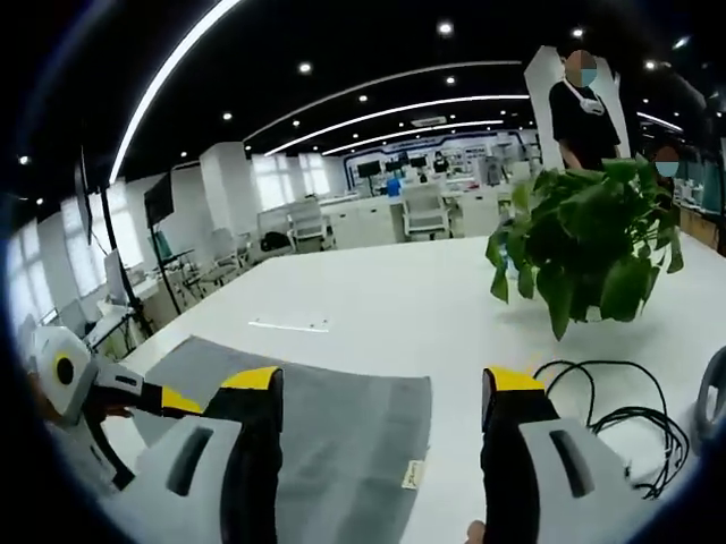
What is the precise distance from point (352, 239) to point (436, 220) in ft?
3.466

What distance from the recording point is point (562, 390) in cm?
22.7

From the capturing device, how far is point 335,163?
5.842 m

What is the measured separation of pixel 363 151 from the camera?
5.765 meters

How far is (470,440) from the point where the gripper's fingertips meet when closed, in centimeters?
20.8

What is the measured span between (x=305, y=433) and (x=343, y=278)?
56.6 cm

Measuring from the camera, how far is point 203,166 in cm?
368.2

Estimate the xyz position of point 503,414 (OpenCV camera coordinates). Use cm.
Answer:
(4.4, 5.2, 6.3)

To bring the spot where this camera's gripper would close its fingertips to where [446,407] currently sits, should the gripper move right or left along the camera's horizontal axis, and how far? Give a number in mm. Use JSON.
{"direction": "right", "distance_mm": 85}

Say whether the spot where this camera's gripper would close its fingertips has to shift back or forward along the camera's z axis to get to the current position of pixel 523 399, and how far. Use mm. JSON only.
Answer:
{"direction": "back", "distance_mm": 59}

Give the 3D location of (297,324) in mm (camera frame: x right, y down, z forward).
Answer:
(-192, 148, 563)

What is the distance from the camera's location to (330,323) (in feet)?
1.775

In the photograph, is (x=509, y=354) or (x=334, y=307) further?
(x=334, y=307)

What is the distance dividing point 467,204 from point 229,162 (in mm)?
4355

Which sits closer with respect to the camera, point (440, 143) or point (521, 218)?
point (521, 218)

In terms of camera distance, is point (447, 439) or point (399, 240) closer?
point (447, 439)

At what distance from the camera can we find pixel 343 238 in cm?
302.0

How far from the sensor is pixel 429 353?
0.391m

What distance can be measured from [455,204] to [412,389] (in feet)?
8.459

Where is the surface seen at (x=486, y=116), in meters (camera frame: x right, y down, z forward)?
(2.878, -3.876, 4.914)

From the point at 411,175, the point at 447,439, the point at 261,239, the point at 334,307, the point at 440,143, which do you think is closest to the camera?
the point at 447,439

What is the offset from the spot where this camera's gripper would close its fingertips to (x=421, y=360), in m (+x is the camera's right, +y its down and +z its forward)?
(0.066, 0.105, 0.248)

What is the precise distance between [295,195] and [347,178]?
142.4cm

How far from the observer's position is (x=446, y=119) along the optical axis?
5.186m

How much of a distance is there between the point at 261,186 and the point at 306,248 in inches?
126.76

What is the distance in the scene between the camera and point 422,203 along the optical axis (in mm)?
2606

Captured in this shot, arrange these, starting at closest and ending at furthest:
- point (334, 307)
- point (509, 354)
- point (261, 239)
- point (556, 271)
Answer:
point (556, 271)
point (509, 354)
point (334, 307)
point (261, 239)
